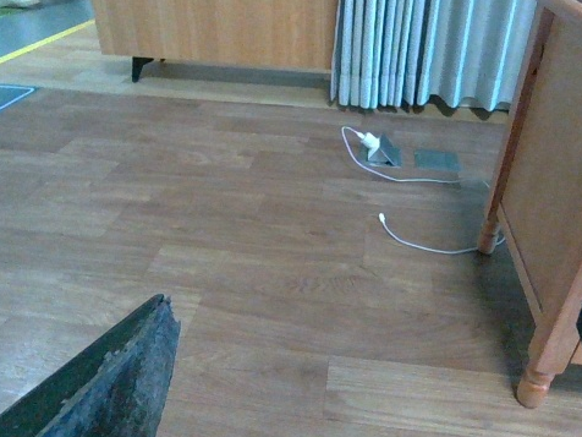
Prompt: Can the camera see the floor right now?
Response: yes

